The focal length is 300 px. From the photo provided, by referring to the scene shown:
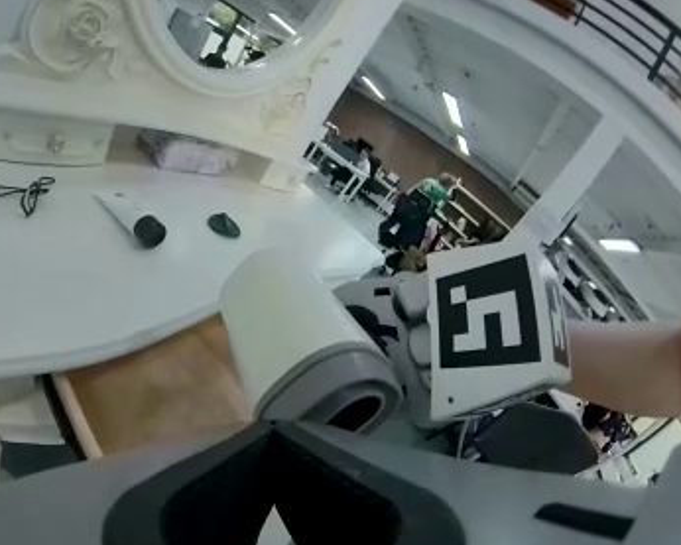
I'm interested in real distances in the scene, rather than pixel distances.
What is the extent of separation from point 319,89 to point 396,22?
3.625 meters

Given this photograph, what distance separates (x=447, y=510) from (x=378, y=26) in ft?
3.445

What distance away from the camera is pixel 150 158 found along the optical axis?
0.455 meters

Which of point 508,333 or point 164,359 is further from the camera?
point 164,359

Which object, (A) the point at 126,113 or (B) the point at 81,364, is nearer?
(B) the point at 81,364

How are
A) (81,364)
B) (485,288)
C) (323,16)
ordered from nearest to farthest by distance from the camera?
(485,288) < (81,364) < (323,16)

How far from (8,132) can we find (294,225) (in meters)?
0.530

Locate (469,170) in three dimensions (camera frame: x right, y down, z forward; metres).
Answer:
(2.061, -1.585, 4.591)

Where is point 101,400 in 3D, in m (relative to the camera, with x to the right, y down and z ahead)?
(-0.263, 0.149, 0.247)

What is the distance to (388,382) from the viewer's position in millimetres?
122

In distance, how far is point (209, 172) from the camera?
1.791ft

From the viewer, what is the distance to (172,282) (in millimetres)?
284

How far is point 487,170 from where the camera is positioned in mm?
4557

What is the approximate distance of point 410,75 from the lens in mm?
4072

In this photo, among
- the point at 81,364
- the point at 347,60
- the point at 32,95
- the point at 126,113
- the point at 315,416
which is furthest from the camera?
the point at 347,60

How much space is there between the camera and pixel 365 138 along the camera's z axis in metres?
4.660

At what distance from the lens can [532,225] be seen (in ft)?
7.500

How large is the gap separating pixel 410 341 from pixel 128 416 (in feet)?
1.040

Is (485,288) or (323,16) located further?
(323,16)

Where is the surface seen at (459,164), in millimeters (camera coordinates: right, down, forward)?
(1897, -1667, 4565)

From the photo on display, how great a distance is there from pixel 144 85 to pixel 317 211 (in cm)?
53.1

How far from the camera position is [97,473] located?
50mm

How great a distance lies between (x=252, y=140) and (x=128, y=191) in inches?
13.61
